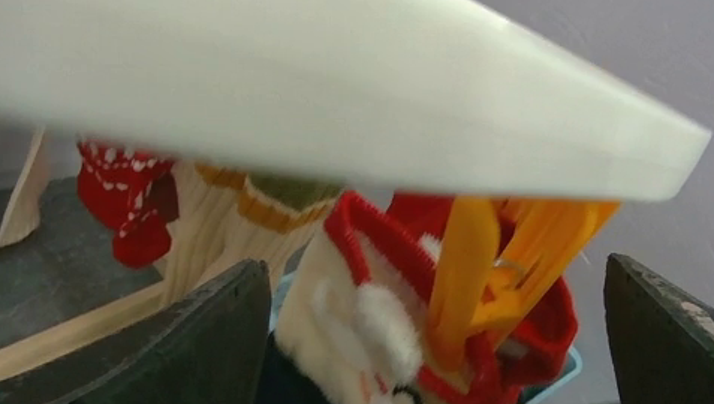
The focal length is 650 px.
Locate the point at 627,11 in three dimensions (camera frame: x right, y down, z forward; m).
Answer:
(0.245, -0.173, 0.556)

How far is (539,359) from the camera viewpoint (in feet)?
0.608

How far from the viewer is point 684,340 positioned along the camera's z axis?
0.096m

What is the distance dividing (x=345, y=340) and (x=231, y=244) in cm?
24.1

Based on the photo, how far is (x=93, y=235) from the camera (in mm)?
637

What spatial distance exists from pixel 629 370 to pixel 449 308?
0.190 ft

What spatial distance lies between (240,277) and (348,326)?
0.065 metres

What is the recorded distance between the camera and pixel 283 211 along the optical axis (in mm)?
390

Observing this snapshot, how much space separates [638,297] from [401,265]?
79 mm

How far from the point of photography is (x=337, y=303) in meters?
0.196

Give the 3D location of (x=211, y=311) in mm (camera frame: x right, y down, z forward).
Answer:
(-25, 19, 118)

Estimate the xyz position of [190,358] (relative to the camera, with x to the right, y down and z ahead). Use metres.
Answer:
(-0.026, 0.025, 0.108)

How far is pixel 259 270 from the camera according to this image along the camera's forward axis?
0.148 meters

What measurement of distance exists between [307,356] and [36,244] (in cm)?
48.2

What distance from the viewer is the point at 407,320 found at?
18.3 centimetres

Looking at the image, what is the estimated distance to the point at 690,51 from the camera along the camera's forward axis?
52.2 centimetres

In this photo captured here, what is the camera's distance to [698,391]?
9.1 cm
